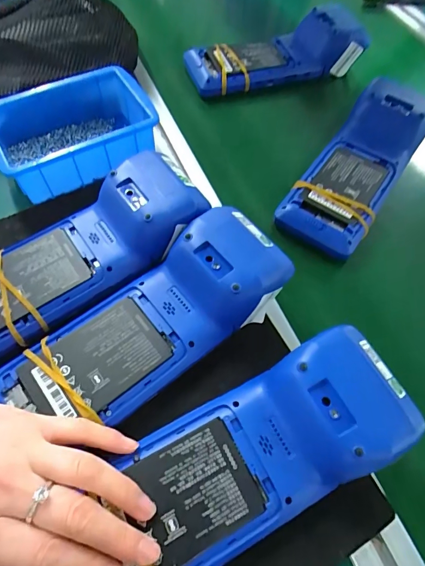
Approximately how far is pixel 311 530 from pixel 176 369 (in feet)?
0.42

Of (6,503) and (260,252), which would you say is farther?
(260,252)

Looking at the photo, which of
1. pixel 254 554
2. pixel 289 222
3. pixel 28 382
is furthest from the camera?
pixel 289 222

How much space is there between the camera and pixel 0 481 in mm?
181

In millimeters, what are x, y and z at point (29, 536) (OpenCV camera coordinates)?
(-88, 122, 177)

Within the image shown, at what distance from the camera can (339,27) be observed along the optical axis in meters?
0.46

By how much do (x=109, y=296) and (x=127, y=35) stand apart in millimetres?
327

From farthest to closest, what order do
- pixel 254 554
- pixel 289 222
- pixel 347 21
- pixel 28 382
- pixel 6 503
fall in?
pixel 347 21 > pixel 289 222 > pixel 28 382 > pixel 254 554 > pixel 6 503

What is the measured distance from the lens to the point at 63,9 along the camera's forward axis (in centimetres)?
37.5

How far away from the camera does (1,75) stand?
35.0 centimetres

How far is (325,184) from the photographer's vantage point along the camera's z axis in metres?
0.36

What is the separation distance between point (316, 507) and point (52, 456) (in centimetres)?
15.8

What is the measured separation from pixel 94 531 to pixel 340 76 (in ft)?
1.83

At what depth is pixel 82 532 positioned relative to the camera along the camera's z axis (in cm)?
18.5

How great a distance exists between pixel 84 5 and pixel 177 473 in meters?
0.47

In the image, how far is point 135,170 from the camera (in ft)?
0.96

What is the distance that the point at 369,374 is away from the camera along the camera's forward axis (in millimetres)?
224

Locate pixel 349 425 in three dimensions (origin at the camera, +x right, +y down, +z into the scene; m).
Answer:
(0.078, 0.082, 0.209)

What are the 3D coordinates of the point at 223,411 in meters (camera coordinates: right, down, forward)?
(0.007, 0.084, 0.241)

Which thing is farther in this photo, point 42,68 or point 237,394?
point 42,68

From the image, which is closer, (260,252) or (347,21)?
(260,252)

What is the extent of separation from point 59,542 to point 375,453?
0.566ft

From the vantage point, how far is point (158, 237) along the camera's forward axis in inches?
11.15
